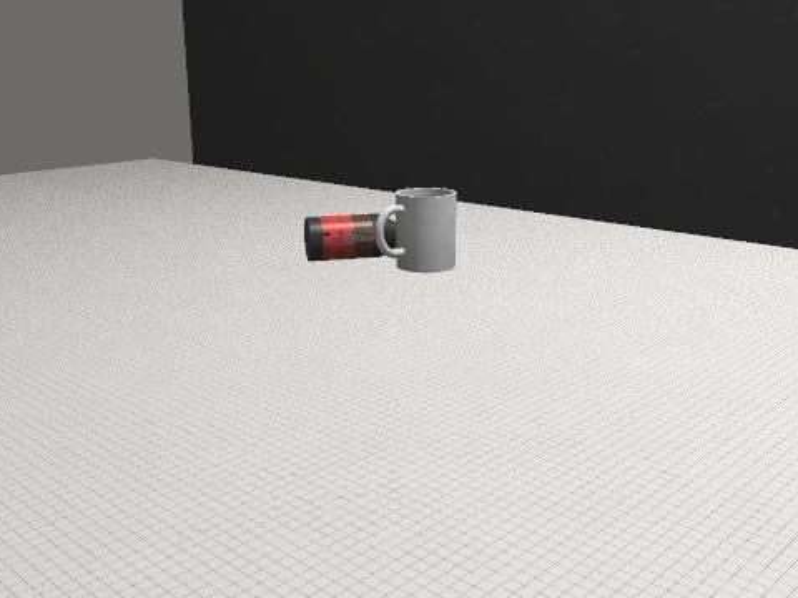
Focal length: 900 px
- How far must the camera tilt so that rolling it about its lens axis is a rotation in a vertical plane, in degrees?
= 16
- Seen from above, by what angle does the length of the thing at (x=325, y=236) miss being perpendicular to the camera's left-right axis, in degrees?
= 76
